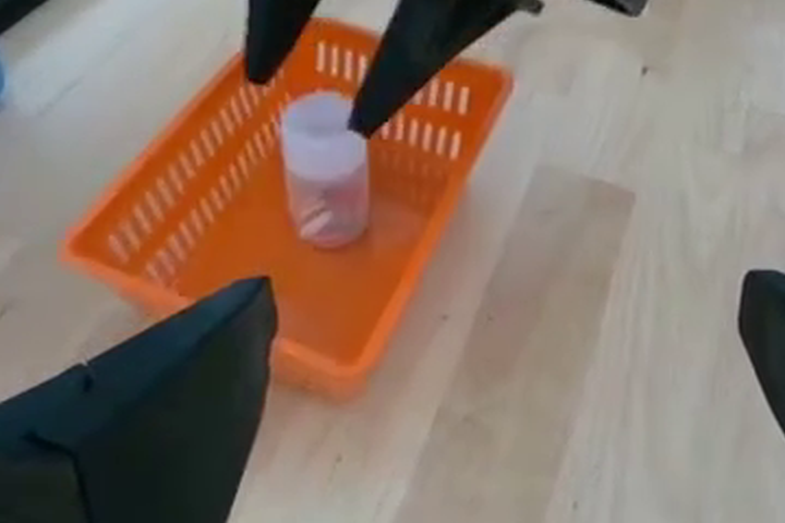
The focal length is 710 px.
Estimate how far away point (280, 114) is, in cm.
33.4
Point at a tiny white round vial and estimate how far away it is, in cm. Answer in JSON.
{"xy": [321, 147], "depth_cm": 26.3}
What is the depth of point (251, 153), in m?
0.318
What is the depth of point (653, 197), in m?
0.339
